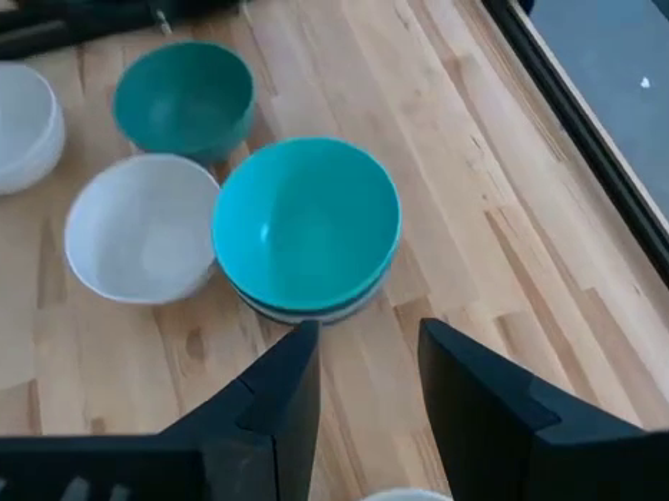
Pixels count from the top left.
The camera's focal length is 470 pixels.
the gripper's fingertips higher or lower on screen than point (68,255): Lower.
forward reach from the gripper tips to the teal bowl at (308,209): 300 millimeters.
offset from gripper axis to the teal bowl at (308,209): 30 millimeters to the left and 47 millimeters down.
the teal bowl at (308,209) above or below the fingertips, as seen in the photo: Above.
